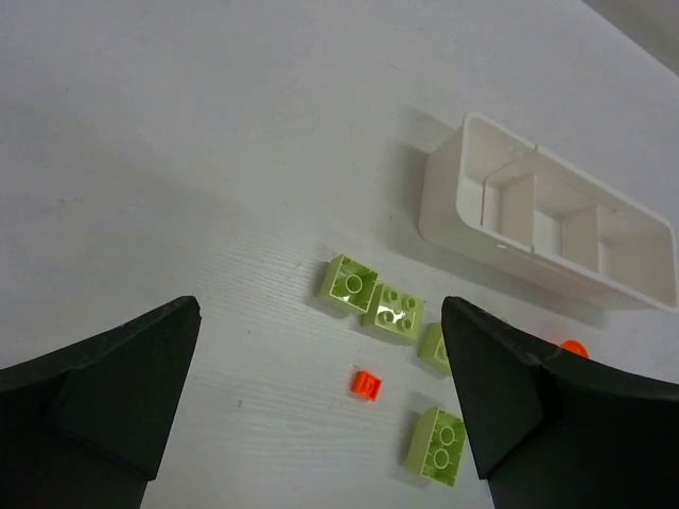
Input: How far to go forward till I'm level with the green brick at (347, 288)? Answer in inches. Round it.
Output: ~3 in
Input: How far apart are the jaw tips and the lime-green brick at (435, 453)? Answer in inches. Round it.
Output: ~8 in
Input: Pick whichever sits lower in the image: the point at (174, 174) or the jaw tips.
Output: the jaw tips
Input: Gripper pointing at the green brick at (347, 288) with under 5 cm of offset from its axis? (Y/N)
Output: N
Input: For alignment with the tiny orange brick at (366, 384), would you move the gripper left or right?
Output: right
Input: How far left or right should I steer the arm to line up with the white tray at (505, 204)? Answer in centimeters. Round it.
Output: right by 16 cm
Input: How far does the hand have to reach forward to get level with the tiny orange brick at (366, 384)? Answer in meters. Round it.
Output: ~0.03 m
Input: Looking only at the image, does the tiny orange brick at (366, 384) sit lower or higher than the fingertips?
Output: lower
